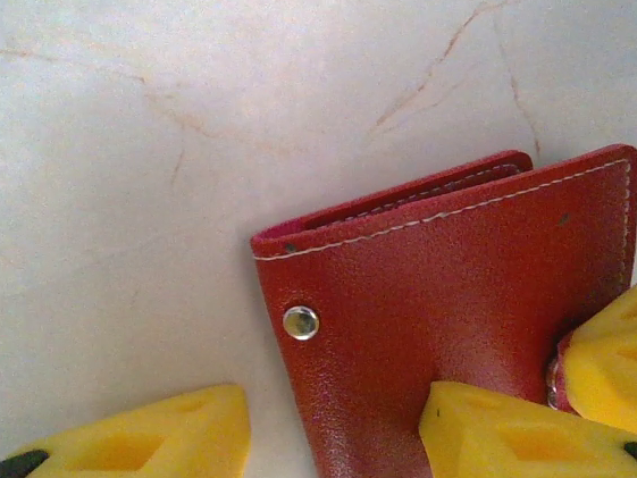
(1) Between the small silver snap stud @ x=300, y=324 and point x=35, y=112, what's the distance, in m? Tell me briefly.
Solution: Roughly 0.055 m in a straight line.
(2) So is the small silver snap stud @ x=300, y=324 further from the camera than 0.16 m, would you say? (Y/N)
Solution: N
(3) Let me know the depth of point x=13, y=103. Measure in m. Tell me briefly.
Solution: The camera is 0.069 m from point x=13, y=103.
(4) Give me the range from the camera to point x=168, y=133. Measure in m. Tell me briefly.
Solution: 0.077 m from the camera.
